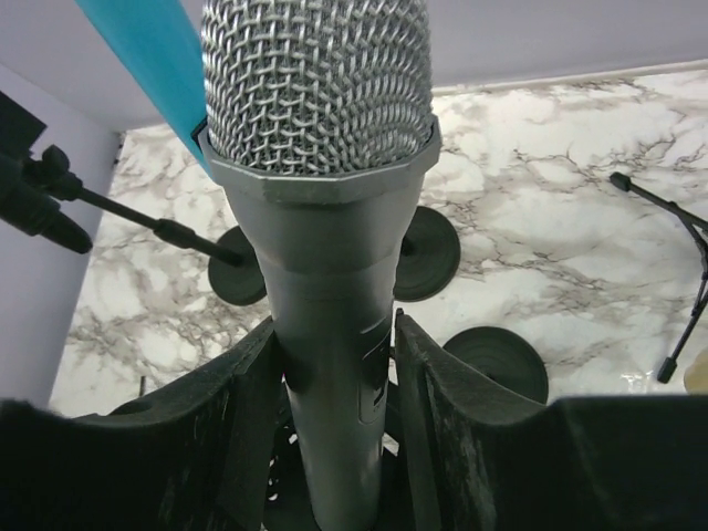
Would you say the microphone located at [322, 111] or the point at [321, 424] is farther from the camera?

the point at [321, 424]

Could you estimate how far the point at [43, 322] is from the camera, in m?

0.674 m

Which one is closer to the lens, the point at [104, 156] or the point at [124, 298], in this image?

the point at [124, 298]

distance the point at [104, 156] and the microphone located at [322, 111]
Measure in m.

0.845 m

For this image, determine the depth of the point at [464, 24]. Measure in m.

0.446 m

